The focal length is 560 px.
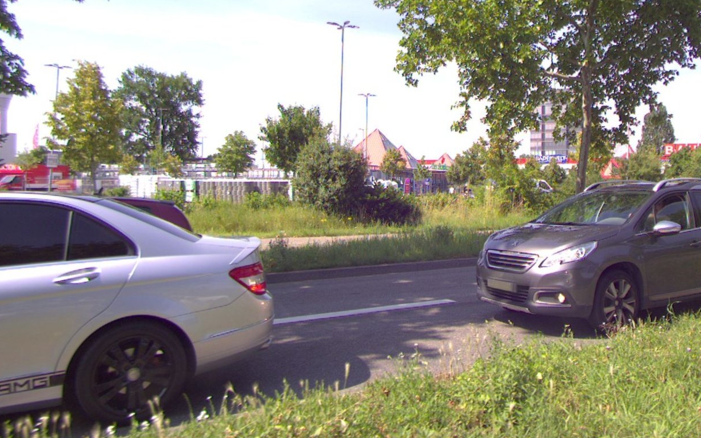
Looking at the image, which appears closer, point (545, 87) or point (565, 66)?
point (565, 66)

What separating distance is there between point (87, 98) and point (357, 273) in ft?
57.8

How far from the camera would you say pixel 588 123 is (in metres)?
17.3

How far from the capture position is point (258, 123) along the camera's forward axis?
134ft

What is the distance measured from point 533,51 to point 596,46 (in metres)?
2.47

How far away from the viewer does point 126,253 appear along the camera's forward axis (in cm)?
376

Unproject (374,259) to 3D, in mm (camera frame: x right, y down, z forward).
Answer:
(459, 722, 10557)

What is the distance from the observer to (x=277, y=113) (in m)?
41.4

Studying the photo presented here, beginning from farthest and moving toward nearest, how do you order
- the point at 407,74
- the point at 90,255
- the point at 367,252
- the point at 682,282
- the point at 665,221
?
the point at 407,74 > the point at 367,252 > the point at 682,282 > the point at 665,221 > the point at 90,255

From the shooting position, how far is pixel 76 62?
79.4 feet

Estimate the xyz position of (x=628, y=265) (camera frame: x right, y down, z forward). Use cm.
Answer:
(289, 47, 563)

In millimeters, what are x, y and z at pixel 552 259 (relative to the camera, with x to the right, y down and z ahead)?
(1978, 389, 5390)

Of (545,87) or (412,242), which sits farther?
(545,87)

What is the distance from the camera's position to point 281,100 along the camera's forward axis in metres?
41.6

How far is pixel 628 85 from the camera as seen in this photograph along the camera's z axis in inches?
616

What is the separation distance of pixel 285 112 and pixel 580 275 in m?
38.1

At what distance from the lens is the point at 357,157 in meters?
21.4

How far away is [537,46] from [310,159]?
33.4 feet

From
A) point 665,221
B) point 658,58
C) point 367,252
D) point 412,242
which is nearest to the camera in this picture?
point 665,221

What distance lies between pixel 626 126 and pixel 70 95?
21.7 metres

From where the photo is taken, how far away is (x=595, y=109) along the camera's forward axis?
17190mm

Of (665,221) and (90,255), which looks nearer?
(90,255)

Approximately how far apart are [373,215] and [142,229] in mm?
17651
